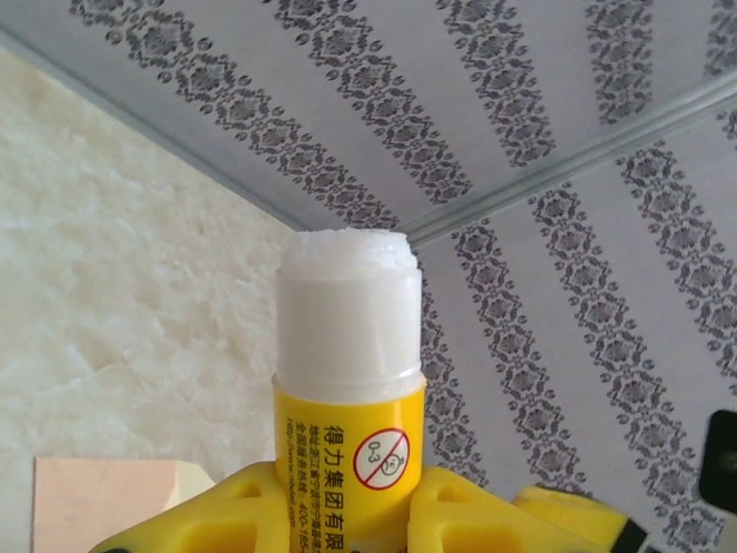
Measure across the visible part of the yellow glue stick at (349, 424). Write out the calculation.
Real span ≈ 2.3 cm
Edge pixels: (276, 424), (423, 424)
Span in pixels = 423 − 276 = 147 px
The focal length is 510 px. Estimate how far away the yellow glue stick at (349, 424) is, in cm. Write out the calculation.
Depth = focal length × real span / span in pixels = 510 × 2.3 / 147 = 8.0 cm
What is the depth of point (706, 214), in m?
0.687
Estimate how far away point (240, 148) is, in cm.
63.2
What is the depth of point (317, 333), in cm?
7.3
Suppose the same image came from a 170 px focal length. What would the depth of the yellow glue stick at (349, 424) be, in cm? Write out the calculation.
Depth = focal length × real span / span in pixels = 170 × 2.3 / 147 = 2.7 cm
